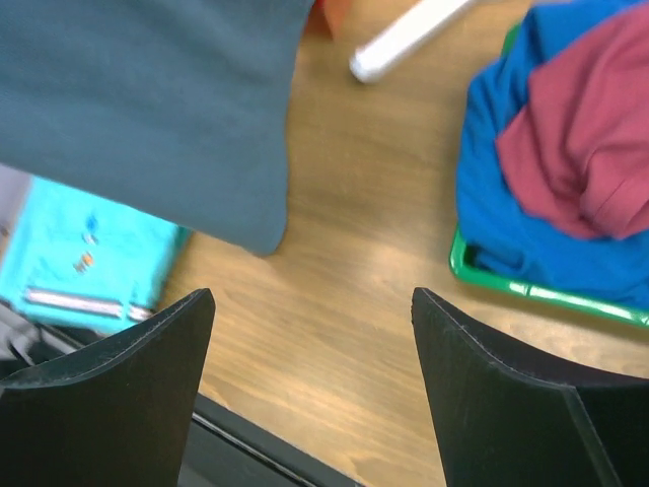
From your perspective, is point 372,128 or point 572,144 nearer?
point 572,144

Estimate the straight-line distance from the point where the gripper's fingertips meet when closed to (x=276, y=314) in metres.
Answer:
0.284

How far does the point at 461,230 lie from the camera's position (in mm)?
327

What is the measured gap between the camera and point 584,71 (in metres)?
0.303

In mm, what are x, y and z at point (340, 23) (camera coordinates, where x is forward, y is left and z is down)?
(477, -16, -268)

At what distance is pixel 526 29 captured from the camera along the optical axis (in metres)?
0.333

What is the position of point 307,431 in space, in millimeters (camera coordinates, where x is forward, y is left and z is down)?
(389, 19, 182)

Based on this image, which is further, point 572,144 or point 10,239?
point 10,239

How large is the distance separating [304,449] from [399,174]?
0.294 m

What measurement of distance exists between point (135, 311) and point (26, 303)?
0.536 feet

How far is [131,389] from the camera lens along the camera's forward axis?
0.087 m

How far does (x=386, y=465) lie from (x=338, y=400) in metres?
0.072

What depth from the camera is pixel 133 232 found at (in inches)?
18.19

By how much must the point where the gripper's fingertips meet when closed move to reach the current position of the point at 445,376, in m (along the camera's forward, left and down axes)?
(-0.042, -0.038, 0.016)

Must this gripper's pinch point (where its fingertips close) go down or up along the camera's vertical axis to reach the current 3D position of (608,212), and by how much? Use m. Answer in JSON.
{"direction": "up", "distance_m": 0.044}

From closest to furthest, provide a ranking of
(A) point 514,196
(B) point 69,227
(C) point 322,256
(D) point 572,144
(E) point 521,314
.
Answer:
1. (D) point 572,144
2. (A) point 514,196
3. (E) point 521,314
4. (C) point 322,256
5. (B) point 69,227

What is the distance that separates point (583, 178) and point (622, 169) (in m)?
0.024

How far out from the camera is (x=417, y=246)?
0.399m

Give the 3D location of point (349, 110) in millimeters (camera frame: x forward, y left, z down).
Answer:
(453, -25, -154)

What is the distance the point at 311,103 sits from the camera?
468 mm

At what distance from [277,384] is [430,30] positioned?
0.409 m

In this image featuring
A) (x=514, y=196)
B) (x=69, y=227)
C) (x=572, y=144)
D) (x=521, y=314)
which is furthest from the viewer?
(x=69, y=227)

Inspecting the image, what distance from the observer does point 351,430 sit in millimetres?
379

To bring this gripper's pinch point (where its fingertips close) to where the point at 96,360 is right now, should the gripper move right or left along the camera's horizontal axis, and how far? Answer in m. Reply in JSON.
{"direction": "left", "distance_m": 0.042}

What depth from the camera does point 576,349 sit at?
0.343 meters

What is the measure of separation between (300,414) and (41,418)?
0.363 meters

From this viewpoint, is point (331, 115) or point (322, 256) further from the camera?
point (331, 115)
